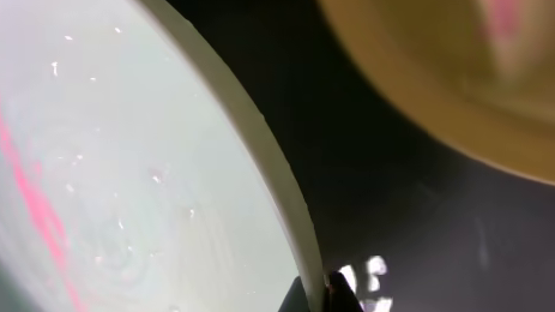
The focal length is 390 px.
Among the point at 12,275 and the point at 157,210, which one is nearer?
the point at 157,210

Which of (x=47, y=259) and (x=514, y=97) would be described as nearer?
(x=514, y=97)

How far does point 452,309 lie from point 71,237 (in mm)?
148

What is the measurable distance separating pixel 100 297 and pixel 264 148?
106 mm

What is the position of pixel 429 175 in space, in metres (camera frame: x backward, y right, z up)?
(-0.140, 0.057, -0.007)

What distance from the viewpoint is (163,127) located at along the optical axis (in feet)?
0.36

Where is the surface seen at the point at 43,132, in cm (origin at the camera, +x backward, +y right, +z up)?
(-13.6, -7.8, 0.8)

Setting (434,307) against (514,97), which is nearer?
(514,97)

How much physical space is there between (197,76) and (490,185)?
0.11 meters

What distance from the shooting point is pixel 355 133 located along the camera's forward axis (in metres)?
0.15

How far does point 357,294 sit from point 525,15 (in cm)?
12.2

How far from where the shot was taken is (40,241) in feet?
0.51

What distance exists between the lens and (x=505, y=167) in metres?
0.12

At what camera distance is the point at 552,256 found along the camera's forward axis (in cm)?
12.7

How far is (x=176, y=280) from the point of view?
0.13m

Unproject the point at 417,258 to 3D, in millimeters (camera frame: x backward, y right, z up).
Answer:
(-149, 56, -41)

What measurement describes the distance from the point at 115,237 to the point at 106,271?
18mm

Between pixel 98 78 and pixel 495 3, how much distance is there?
12.2cm

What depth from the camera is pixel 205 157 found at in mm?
105

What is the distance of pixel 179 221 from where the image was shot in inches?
4.75

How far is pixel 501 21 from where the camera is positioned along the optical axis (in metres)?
0.12
